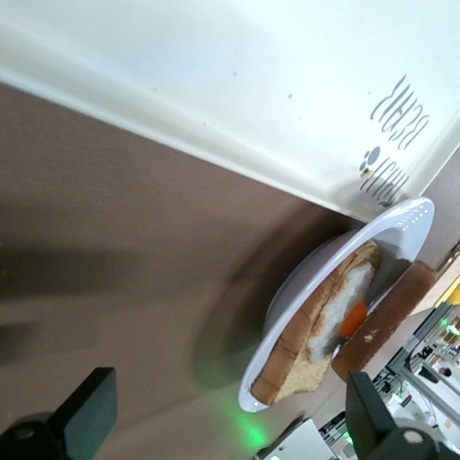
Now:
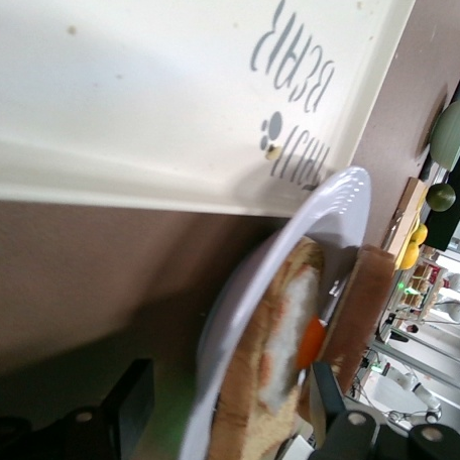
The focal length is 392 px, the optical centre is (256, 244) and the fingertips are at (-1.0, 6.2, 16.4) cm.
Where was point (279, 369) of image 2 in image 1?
[328, 329]
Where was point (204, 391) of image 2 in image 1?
[271, 328]
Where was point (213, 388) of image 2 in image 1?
[278, 328]
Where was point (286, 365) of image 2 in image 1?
[333, 328]
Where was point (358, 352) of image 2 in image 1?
[390, 331]
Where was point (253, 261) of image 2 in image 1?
[332, 246]
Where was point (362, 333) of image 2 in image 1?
[396, 318]
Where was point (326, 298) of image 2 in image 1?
[374, 293]
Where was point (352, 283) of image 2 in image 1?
[398, 282]
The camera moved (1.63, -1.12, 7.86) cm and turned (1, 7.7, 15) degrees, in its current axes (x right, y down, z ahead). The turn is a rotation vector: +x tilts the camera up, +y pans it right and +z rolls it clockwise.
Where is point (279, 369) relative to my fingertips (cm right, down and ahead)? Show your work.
In image 1: (328, 329)
Lens distortion: small
With the camera's turn undone = (328, 329) rotated by (-1, -7.7, -15) degrees = (295, 320)
Parallax in y = 320 − 369 = -49 px
Pixels from centre = 320 − 244 = 76 px
Depth = (focal length × move down − pixels from centre × move ahead) ÷ parallax = (392 × (-1.12) − 76 × 7.86) ÷ (-49) = (-439.04 − 597.36) ÷ (-49) = -1036.4 ÷ (-49) = 21.2 cm
Right of the camera = (x − centre x) × depth ÷ focal length = (279 − 256) × 21.2 ÷ 392 = 1.2 cm
Down from the camera = (y − centre y) × depth ÷ focal length = (369 − 244) × 21.2 ÷ 392 = 6.8 cm
From the fingertips = (right, down, depth) − fingertips = (1.2, 6.8, 21.2) − (-1.0, 6.2, 16.4) = (2.2, 0.6, 4.8) cm
Is that point where the fingertips would close? no
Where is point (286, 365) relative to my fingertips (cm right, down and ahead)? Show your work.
In image 1: (333, 328)
Lens distortion: small
With the camera's turn undone = (333, 328) rotated by (-1, -7.7, -15) degrees = (300, 318)
Parallax in y = 318 − 365 = -47 px
Pixels from centre = 318 − 244 = 74 px
Depth = (focal length × move down − pixels from centre × move ahead) ÷ parallax = (392 × (-1.12) − 74 × 7.86) ÷ (-47) = (-439.04 − 581.64) ÷ (-47) = -1020.68 ÷ (-47) = 21.7 cm
Right of the camera = (x − centre x) × depth ÷ focal length = (286 − 256) × 21.7 ÷ 392 = 1.7 cm
Down from the camera = (y − centre y) × depth ÷ focal length = (365 − 244) × 21.7 ÷ 392 = 6.7 cm
From the fingertips = (right, down, depth) − fingertips = (1.7, 6.7, 21.7) − (-1.0, 6.2, 16.4) = (2.7, 0.5, 5.3) cm
Is that point where the fingertips would close? no
